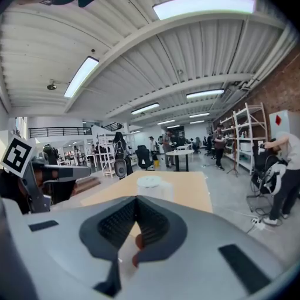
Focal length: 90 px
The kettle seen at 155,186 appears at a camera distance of 1.3 ft.
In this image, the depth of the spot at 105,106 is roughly 10.0 ft.
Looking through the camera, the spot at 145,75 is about 6.1 ft away.
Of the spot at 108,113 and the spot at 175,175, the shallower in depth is the spot at 175,175.
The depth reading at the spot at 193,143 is 18.9 ft.
